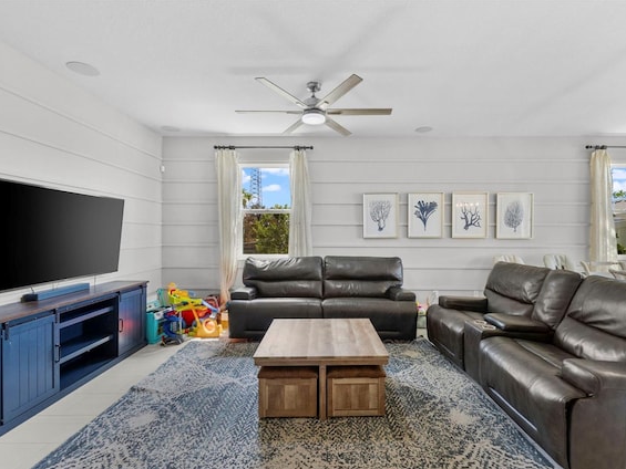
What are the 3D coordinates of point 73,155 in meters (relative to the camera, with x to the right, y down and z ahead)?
(-2.39, -0.79, 3.32)

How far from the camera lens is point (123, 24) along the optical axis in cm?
238

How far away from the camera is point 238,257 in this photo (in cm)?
517

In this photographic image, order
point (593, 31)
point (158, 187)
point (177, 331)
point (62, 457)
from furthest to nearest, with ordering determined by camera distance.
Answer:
1. point (158, 187)
2. point (177, 331)
3. point (593, 31)
4. point (62, 457)

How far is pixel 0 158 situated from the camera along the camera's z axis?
2582 millimetres

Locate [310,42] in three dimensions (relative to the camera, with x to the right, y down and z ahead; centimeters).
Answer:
(-2, -150, 258)

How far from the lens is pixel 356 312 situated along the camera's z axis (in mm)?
3872

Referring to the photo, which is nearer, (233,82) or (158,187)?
(233,82)

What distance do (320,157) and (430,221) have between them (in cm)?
196

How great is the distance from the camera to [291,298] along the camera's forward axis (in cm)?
429

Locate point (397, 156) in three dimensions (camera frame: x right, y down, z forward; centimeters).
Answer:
(131, -121, 512)

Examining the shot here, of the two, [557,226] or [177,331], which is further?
[557,226]

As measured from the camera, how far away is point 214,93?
353 cm

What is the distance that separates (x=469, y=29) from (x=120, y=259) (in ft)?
14.0

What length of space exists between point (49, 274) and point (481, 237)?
5.31 m

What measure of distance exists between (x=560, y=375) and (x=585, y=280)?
1.11 m

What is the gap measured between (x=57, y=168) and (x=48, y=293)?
118cm

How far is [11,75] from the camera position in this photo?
8.76 feet

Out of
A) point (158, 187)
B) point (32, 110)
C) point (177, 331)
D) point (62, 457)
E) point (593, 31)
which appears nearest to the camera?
point (62, 457)

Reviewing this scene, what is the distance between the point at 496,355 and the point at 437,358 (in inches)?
41.6

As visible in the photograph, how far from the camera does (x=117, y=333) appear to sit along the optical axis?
3368 millimetres

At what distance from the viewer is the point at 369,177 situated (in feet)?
16.9
